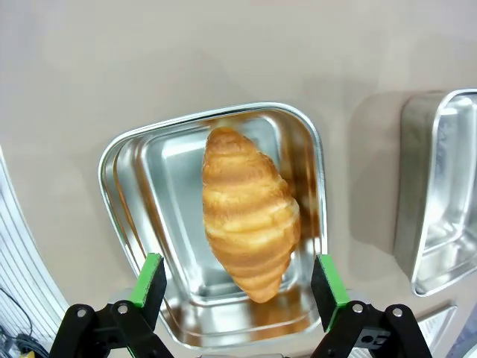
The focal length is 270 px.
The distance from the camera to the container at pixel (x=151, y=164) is 19.2 cm.
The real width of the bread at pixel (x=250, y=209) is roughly 6.2 cm.
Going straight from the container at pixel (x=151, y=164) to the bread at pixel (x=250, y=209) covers 8.3 cm.
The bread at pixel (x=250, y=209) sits 16.2 cm from the camera.
